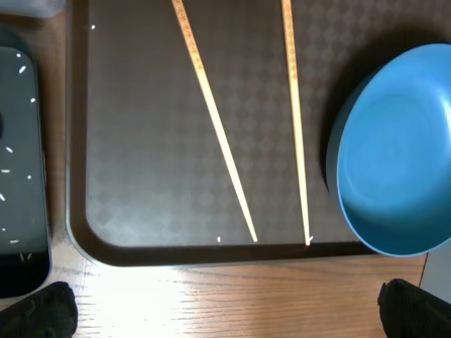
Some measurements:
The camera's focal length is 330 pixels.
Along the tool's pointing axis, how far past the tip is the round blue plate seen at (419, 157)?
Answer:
10.5 in
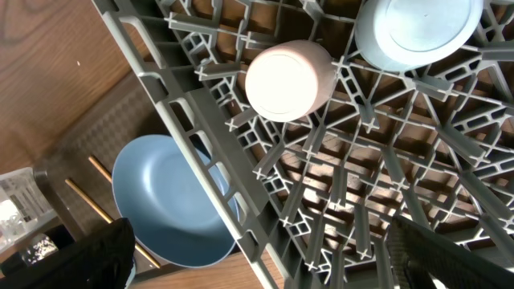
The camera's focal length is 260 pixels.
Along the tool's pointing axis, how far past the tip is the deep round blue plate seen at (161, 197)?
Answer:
10.6 in
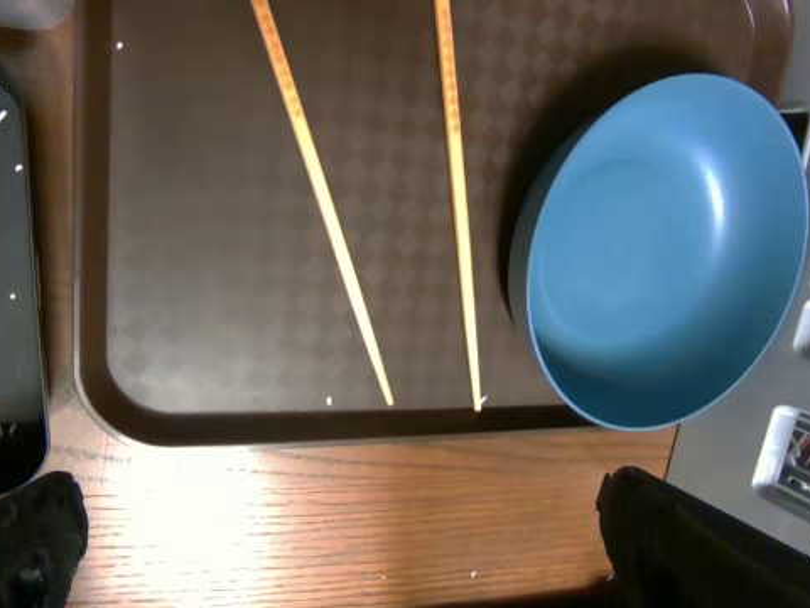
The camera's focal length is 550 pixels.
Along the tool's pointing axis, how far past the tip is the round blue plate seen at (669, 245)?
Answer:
10.6 in
